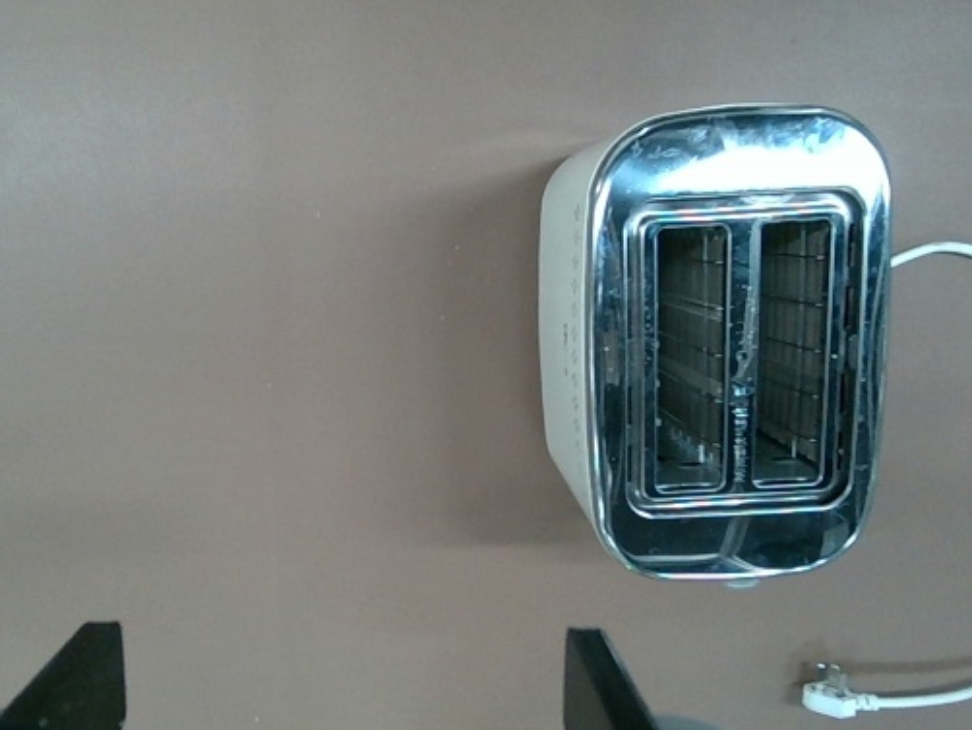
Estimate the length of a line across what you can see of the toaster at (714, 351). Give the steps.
Real span ≈ 24.6 cm
Endpoints: (714, 109), (714, 577)
Apparent span = 577 - 109 = 468 px
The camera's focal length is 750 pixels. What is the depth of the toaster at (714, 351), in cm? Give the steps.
Distance from the camera = focal length * real span / apparent span = 750 * 24.6 / 468 = 39.4 cm
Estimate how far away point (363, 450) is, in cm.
58.0
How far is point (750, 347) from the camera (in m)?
0.391
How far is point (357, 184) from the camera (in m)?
0.543
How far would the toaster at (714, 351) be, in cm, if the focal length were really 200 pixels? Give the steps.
Distance from the camera = focal length * real span / apparent span = 200 * 24.6 / 468 = 10.5 cm
